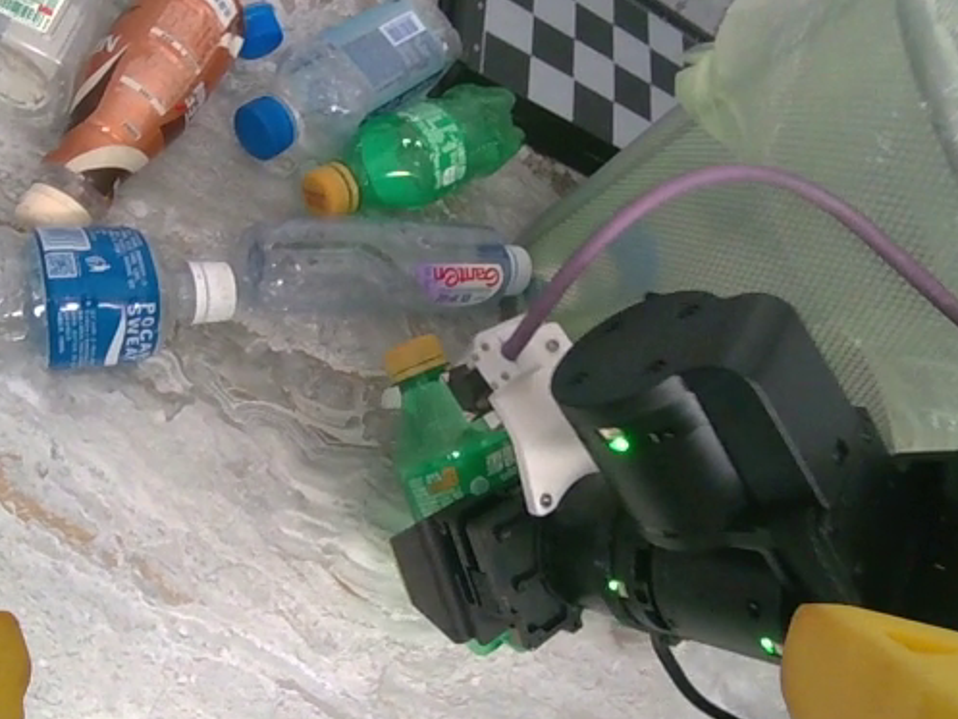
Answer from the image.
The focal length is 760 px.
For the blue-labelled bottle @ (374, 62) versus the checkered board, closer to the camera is the blue-labelled bottle.
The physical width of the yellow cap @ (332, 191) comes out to 3.1 centimeters.
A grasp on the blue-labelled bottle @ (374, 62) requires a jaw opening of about 5.4 centimeters.
